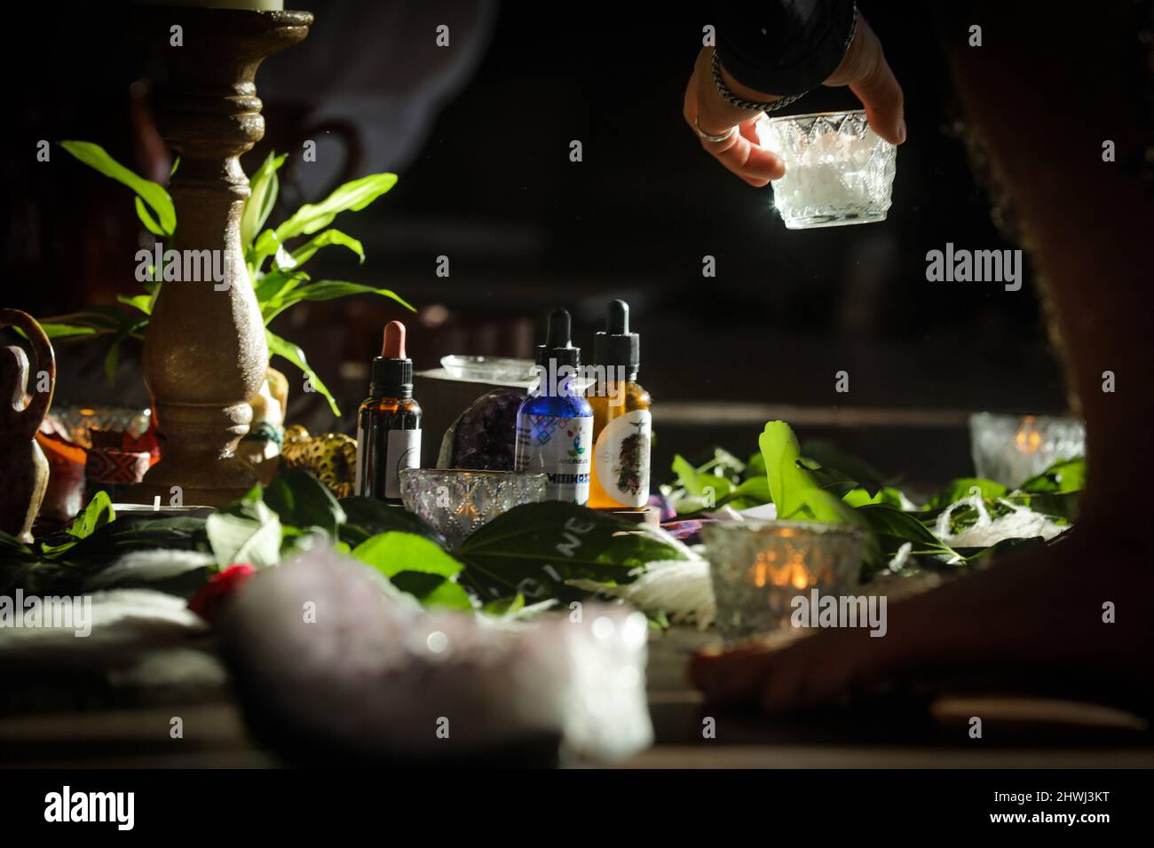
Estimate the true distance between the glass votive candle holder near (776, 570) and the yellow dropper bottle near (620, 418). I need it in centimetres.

Close to 25.4 cm.

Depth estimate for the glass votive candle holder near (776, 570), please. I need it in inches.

33.0 in or so.

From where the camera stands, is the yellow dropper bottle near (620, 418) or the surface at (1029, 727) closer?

Going with the surface at (1029, 727).

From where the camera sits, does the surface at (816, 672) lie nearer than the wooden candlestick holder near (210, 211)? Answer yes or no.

yes

